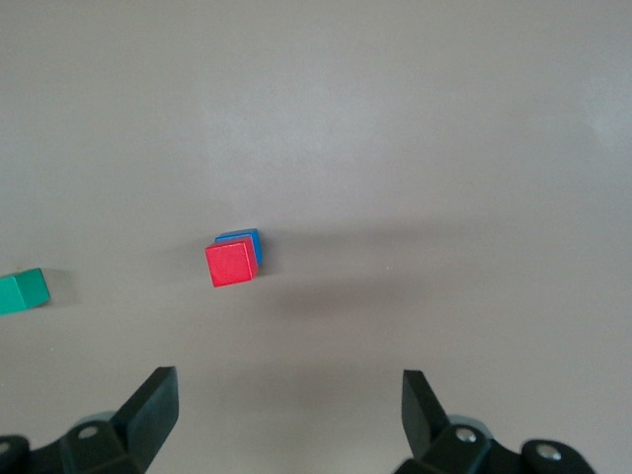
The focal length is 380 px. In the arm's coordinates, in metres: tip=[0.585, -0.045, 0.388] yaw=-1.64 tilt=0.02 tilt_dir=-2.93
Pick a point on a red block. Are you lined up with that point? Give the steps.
Red block: pixel (232, 264)
Going straight down, the gripper lands at: (307, 243)
Gap right in the image ≈ -0.087 m
Gap up in the image ≈ -0.009 m
Image right, in the arm's axes = (cos(yaw), sin(yaw)) = (cos(-1.64), sin(-1.64)) = (-0.069, -0.998)
Image up, in the arm's axes = (-sin(yaw), cos(yaw)) = (0.998, -0.069)
Move = gap right · image right + gap up · image up = -0.087 · (-0.069, -0.998) + (-0.009) · (0.998, -0.069) = (-0.003, 0.087) m
New position = tip + move = (0.585, -0.045) + (-0.003, 0.087) = (0.582, 0.042) m
Length of the move = √((-0.003)² + 0.087²) = 0.087 m
Lined up (within 0.02 m)? 0.087 ≥ 0.02, so no
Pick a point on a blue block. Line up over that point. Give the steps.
Blue block: pixel (256, 243)
Going straight down, the gripper lands at: (307, 243)
Gap right in the image ≈ -0.069 m
Gap up in the image ≈ 0.006 m
Image right, in the arm's axes = (cos(yaw), sin(yaw)) = (cos(-1.64), sin(-1.64)) = (-0.069, -0.998)
Image up, in the arm's axes = (-sin(yaw), cos(yaw)) = (0.998, -0.069)
Move = gap right · image right + gap up · image up = -0.069 · (-0.069, -0.998) + 0.006 · (0.998, -0.069) = (0.011, 0.068) m
New position = tip + move = (0.585, -0.045) + (0.011, 0.068) = (0.596, 0.023) m
Length of the move = √(0.011² + 0.068²) = 0.069 m
Lined up before moving (within 0.02 m)? 0.069 ≥ 0.02, so no
